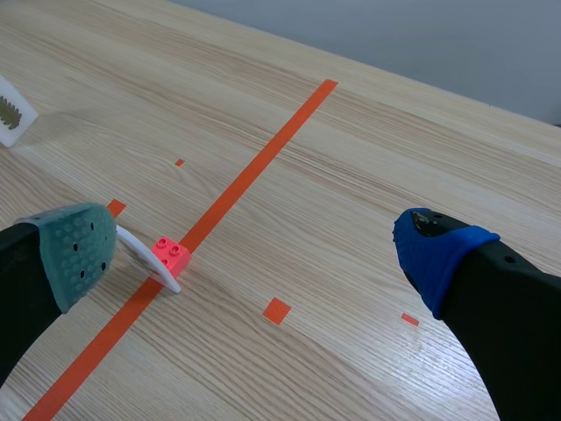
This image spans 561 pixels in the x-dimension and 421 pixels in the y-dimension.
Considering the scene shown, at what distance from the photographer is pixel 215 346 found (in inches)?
11.68

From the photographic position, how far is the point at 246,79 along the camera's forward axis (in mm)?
502

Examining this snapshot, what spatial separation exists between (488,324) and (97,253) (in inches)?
4.24

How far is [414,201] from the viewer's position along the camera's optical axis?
1.244ft

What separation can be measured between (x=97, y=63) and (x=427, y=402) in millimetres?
617

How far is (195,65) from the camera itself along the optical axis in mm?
523

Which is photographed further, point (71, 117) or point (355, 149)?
point (71, 117)

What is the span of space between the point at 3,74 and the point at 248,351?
1.855 feet

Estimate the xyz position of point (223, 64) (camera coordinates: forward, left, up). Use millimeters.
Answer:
(524, 95, 222)

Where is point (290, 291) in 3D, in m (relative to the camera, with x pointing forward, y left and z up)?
(0.324, -0.004, -0.078)

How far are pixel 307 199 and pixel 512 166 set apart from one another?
25.1 centimetres

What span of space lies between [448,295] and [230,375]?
24.1 cm

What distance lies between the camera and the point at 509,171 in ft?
1.314

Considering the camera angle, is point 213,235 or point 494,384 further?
point 213,235

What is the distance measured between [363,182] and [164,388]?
0.930 feet

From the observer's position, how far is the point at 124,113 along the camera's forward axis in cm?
46.5

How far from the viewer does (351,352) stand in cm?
29.3

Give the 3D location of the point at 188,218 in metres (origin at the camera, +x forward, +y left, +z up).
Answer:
(0.370, 0.106, -0.011)

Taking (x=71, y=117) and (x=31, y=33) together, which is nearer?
(x=71, y=117)

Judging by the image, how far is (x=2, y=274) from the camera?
2.93 inches

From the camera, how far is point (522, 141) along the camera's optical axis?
16.80 inches

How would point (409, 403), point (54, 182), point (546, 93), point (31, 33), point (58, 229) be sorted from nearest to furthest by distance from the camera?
point (58, 229), point (409, 403), point (54, 182), point (31, 33), point (546, 93)

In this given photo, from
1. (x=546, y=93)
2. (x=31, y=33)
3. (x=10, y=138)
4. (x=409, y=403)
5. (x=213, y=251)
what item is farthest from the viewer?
(x=546, y=93)
